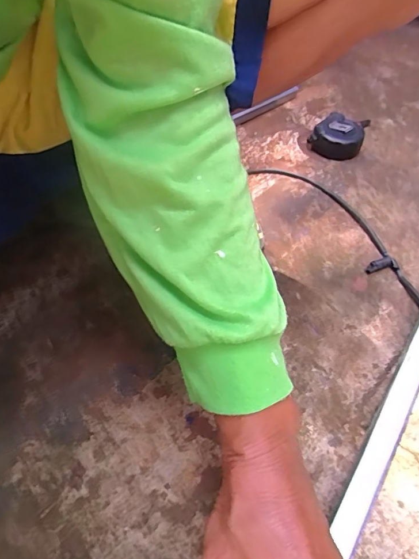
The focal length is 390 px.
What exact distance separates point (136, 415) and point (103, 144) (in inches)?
9.71

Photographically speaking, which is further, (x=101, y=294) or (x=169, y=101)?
(x=101, y=294)

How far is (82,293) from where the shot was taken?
447 millimetres

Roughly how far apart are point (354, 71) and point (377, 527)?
878mm

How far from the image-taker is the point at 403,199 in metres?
0.59

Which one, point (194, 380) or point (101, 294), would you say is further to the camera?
point (101, 294)

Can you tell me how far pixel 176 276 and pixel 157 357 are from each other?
0.20 m

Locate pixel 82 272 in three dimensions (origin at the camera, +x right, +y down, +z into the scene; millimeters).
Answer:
(-151, -9, 466)

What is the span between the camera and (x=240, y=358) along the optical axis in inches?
9.08

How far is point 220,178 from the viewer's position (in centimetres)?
23.0

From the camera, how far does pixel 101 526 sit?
31.0 centimetres

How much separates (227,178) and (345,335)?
0.27m

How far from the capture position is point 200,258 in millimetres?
230

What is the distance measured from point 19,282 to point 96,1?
34.2cm

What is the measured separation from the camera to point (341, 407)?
37.6 centimetres

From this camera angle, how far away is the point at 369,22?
248 mm

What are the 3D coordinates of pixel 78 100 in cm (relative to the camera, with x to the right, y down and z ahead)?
(-7.6, -10.4, 22.5)

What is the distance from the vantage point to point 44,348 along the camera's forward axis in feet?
1.31

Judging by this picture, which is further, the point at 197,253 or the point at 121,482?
the point at 121,482

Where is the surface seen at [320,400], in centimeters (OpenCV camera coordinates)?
(10.5, 11.5, 37.9)

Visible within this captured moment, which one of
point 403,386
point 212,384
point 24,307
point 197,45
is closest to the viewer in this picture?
point 197,45

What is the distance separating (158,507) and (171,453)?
0.134ft

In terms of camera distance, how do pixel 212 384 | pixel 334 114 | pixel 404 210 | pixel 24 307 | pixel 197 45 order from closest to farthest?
pixel 197 45
pixel 212 384
pixel 24 307
pixel 404 210
pixel 334 114
